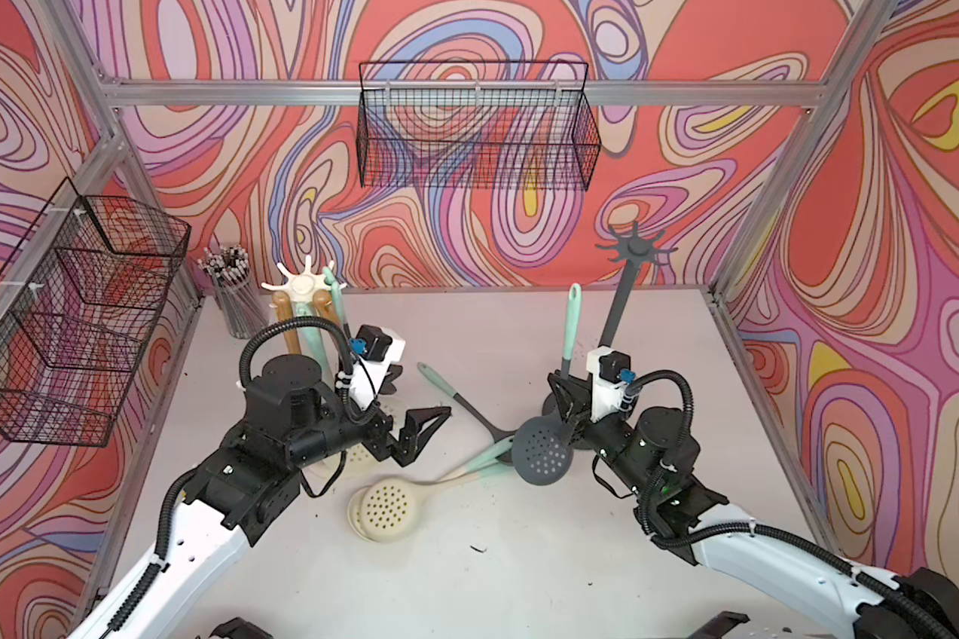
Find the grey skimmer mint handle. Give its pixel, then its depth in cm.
(336, 289), 67.5 cm
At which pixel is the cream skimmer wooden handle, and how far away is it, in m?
(322, 301), 0.650 m
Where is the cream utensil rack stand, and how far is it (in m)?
(304, 285), 0.677 m
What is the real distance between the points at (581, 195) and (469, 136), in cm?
25.8
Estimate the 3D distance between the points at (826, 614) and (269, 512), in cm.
49.7
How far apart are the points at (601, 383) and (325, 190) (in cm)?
67.2
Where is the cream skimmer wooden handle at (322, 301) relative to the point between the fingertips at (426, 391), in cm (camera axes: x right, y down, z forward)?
-12.2, -10.9, -3.8
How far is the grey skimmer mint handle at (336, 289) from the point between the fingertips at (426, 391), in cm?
16.8
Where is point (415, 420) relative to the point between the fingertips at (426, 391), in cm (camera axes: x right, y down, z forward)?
-1.1, 2.3, -10.0
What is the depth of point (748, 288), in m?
1.169
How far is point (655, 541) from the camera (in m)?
0.620
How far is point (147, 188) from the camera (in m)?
1.029
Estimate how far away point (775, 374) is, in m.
1.080
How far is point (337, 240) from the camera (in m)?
1.165
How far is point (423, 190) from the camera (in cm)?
108.3
